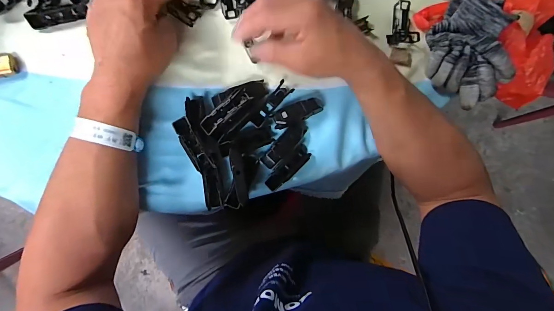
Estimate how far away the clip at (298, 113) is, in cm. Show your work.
Opposite edges: (274, 121), (322, 103)
Real size ≈ 6.4 cm
Size in pixels = sqrt((322 - 274)^2 + (121 - 103)^2) = 51 px
Focal length ≈ 300 px
Distance from the camera = focal length * real size / size in pixels = 300 * 6.4 / 51 = 37.6 cm
